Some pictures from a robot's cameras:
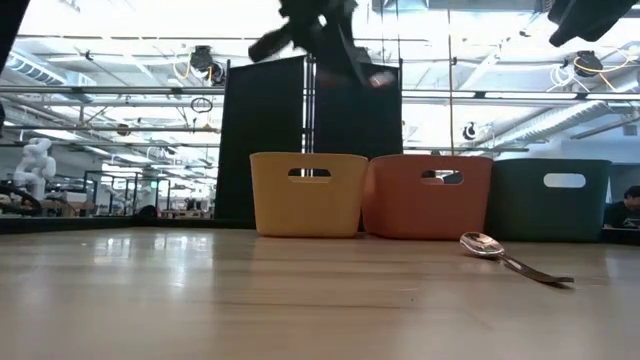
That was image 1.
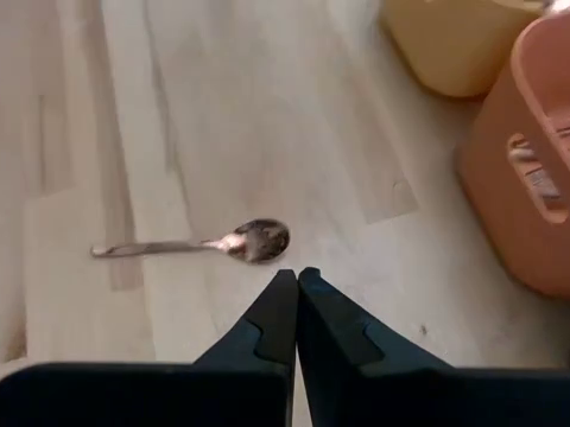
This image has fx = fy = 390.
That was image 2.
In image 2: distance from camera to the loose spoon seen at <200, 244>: 312 millimetres.
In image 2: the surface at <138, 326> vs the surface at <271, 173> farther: The surface at <271, 173>.
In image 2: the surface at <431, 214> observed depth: 332 millimetres.
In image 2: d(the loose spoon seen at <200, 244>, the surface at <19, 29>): 317 millimetres.
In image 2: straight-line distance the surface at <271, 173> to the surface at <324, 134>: 64 millimetres.
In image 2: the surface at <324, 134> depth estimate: 357 millimetres.
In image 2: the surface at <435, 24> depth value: 324 millimetres.
